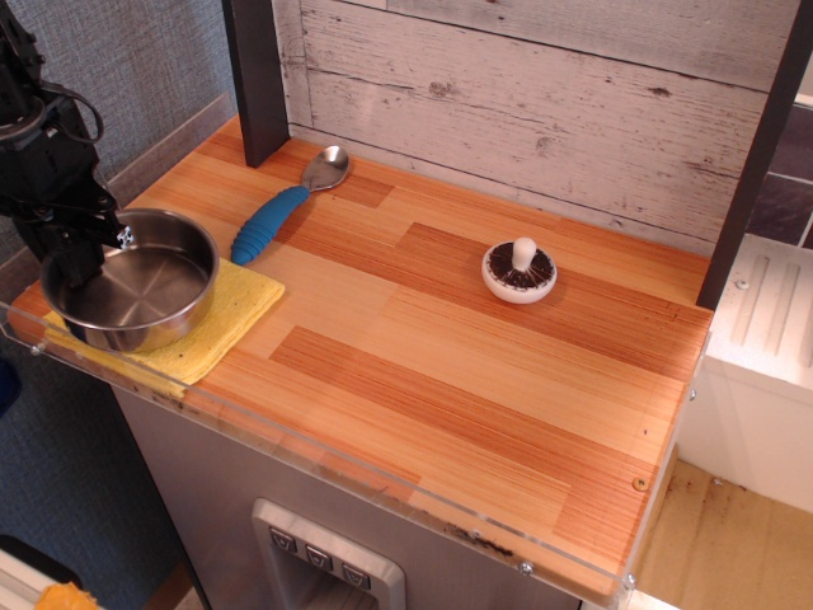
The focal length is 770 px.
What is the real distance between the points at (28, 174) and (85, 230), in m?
0.043
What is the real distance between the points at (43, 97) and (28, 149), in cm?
3.2
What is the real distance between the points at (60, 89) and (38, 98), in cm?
1.2
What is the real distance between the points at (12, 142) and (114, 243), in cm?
7.3
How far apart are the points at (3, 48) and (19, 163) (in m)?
0.057
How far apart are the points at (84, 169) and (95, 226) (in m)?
0.035
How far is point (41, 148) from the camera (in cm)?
40.5
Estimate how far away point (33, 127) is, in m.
0.390
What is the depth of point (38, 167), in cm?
40.7
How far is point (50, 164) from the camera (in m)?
0.414
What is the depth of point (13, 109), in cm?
38.4
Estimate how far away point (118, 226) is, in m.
0.426
